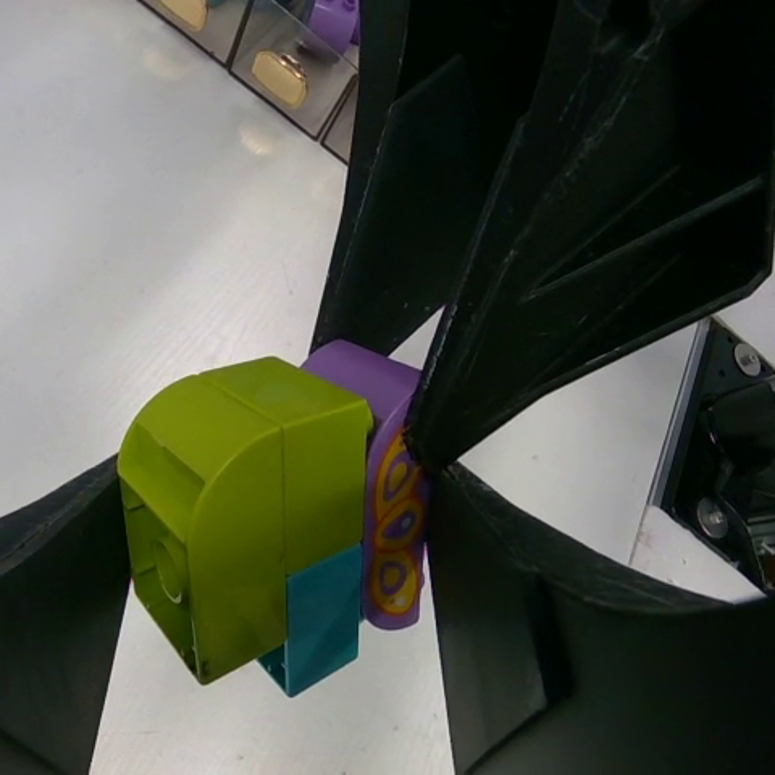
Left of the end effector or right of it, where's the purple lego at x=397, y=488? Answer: right
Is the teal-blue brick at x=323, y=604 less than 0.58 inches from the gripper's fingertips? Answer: no
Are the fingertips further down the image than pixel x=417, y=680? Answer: no
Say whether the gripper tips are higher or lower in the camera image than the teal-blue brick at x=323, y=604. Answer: higher
